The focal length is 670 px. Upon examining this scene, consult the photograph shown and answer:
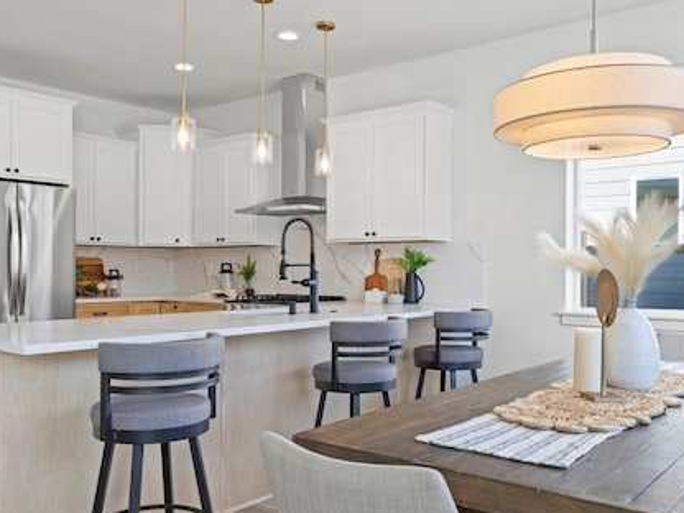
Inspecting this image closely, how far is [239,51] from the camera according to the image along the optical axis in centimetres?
482

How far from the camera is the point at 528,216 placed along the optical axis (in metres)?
4.47

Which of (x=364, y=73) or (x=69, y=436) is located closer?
(x=69, y=436)

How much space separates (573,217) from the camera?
4.32 metres

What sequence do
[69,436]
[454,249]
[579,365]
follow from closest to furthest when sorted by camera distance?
[579,365], [69,436], [454,249]

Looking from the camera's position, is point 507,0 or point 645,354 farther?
point 507,0

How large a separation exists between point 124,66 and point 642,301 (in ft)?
13.3

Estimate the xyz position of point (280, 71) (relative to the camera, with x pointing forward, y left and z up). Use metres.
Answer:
(5.29, 0.49, 1.45)

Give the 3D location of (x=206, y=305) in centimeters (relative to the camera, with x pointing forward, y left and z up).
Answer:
(572, 116, -42)

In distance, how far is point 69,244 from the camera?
503cm

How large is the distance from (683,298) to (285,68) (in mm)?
3233

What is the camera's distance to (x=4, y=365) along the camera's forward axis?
8.06ft

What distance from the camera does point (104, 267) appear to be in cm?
624

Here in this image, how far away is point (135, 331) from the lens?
279 cm

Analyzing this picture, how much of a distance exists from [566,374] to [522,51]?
8.81 ft

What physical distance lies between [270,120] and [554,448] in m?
5.03

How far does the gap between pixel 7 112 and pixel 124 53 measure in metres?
0.94

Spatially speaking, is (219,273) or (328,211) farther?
(219,273)

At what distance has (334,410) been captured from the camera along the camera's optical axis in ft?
12.8

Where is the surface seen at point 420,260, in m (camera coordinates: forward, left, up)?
(4.86, -0.56, -0.03)

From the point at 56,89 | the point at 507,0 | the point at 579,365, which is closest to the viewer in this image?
the point at 579,365

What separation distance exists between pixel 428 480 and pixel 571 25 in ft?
13.1

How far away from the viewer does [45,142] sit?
5.02 m
